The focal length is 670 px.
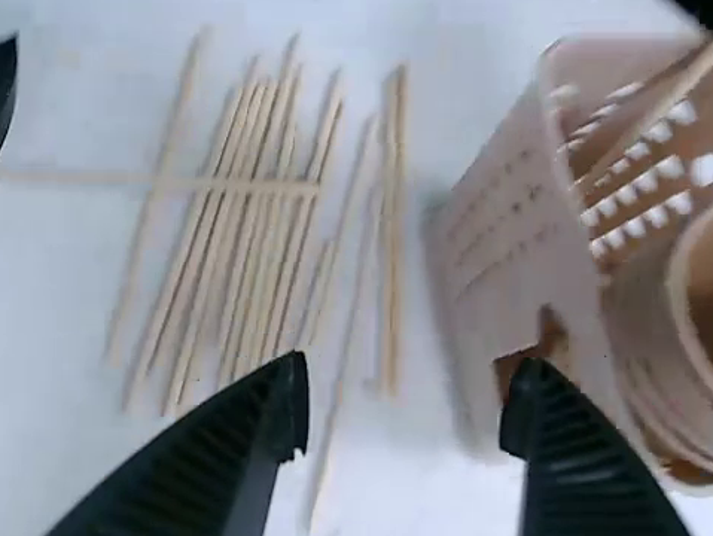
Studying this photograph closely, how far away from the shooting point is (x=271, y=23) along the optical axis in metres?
0.38

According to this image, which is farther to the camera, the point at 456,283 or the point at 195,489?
the point at 456,283

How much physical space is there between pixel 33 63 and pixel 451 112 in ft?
0.73

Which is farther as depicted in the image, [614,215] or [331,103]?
[331,103]

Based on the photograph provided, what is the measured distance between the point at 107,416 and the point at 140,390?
18 millimetres

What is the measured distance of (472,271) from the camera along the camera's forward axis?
306mm

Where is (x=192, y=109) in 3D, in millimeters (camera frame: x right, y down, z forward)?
(-86, -83, 354)

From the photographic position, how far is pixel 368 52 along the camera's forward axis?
1.251 feet

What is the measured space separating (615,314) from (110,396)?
22.7 centimetres

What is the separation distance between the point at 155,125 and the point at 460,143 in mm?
163

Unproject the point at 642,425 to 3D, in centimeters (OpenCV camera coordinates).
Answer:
(7.8, 4.3, 18.4)

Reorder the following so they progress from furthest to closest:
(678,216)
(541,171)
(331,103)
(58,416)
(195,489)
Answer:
(331,103)
(58,416)
(678,216)
(541,171)
(195,489)

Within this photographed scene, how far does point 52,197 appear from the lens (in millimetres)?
329

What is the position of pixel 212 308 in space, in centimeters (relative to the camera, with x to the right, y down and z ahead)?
(-7.0, 2.0, 32.5)

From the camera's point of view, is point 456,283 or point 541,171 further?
point 456,283

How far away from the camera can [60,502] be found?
0.30m

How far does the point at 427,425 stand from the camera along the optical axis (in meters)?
0.33

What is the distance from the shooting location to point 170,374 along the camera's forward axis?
12.41 inches

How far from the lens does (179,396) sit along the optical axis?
1.023ft

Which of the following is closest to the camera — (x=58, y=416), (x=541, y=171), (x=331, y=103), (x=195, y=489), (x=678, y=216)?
(x=195, y=489)

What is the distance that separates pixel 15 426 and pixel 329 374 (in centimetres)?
14.3

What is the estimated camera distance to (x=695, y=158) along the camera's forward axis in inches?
9.72

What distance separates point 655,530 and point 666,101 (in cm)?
18.8
